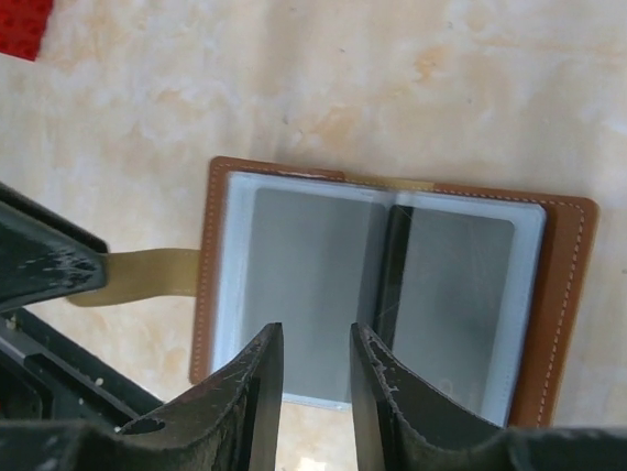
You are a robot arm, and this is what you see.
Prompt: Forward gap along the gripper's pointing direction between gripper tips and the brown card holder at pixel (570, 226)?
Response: 3.3 centimeters

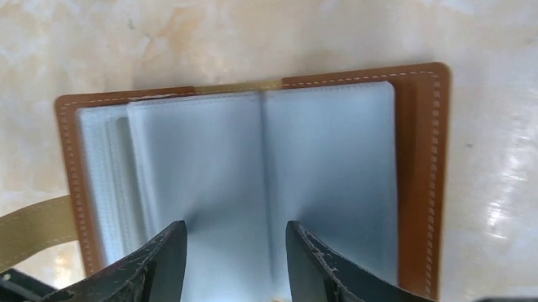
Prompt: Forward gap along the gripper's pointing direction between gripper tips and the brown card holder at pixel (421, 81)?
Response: 2.6 centimeters

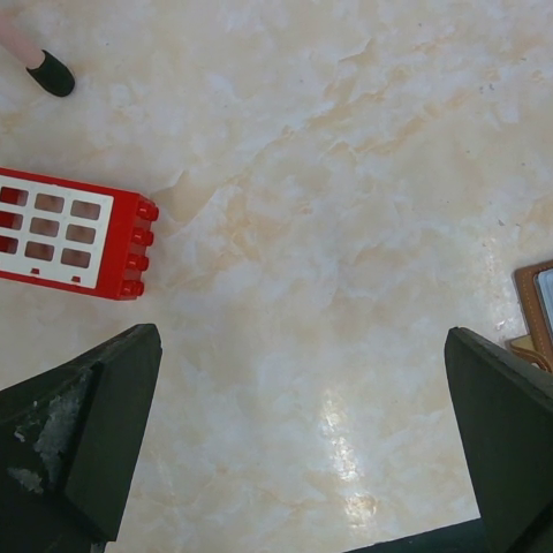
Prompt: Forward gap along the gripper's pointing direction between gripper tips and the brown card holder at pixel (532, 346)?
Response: 8.6 centimeters

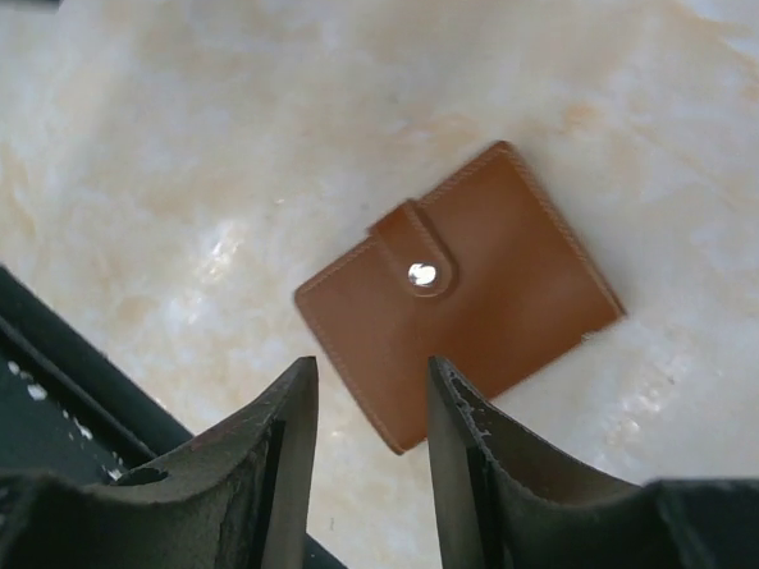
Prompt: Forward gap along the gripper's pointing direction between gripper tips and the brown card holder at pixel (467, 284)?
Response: 5.5 centimeters

